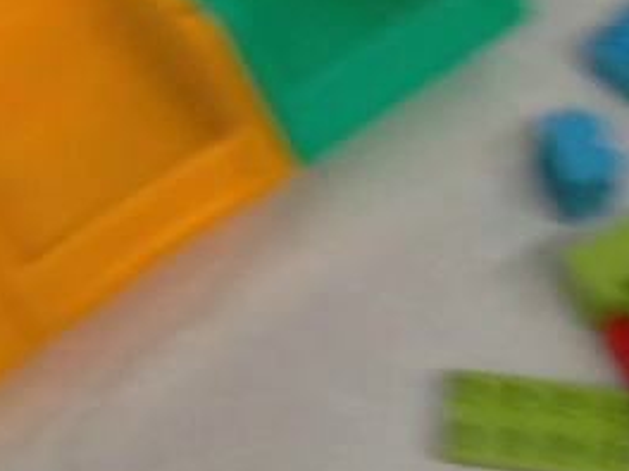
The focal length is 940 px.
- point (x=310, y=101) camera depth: 36.8 cm.
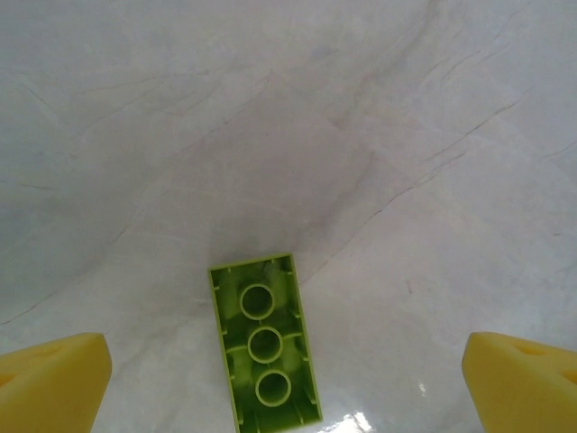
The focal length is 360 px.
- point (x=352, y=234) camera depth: 15.9 cm.
